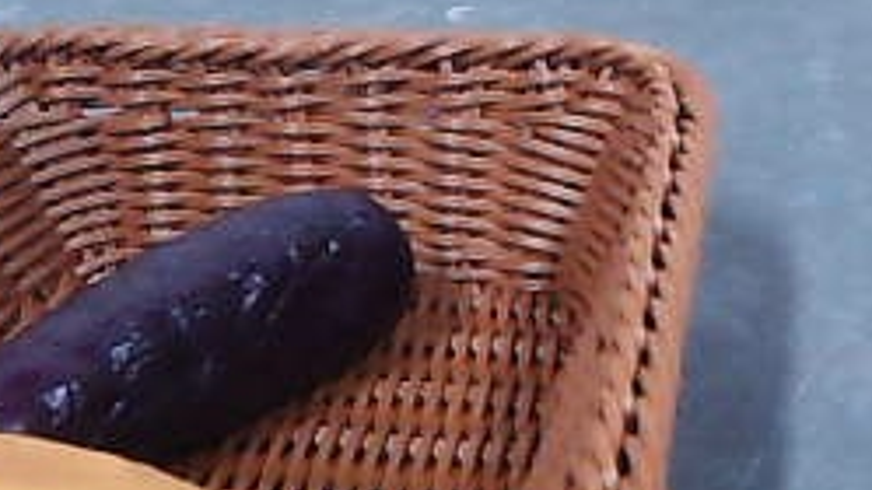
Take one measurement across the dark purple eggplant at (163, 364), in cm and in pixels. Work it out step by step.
Actual span ≈ 4.0 cm
Edges: (116, 270), (206, 448)
Apparent span = sqrt((206 - 116)^2 + (448 - 270)^2) = 199 px
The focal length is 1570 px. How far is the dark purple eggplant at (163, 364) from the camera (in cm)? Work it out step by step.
Distance = focal length * actual span / apparent span = 1570 * 4.0 / 199 = 31.6 cm
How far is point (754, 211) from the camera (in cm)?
43.8
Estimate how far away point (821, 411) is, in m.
0.363
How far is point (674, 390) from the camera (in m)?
0.268
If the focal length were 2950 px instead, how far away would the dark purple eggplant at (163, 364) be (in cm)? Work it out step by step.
Distance = focal length * actual span / apparent span = 2950 * 4.0 / 199 = 59.3 cm
